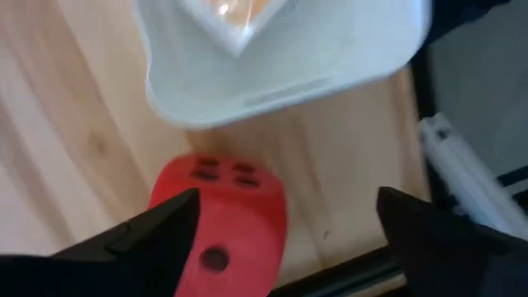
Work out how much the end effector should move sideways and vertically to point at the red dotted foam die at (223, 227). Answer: 33 mm left, then 31 mm down
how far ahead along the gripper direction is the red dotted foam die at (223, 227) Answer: 23 mm
